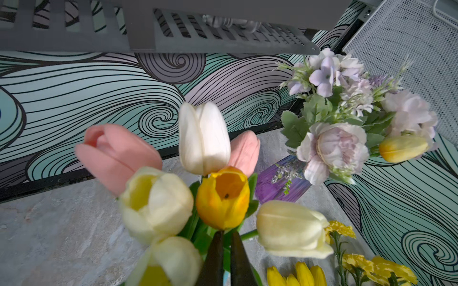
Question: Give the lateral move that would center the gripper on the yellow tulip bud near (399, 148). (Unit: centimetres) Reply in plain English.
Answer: Lining my fingers up with the yellow tulip bud near (399, 148) takes a sideways move of 23.1 centimeters to the right.

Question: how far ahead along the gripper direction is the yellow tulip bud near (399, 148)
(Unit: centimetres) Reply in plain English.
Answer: Looking down the gripper's axis, the fingertips are behind the yellow tulip bud near (399, 148) by 12.6 centimeters.

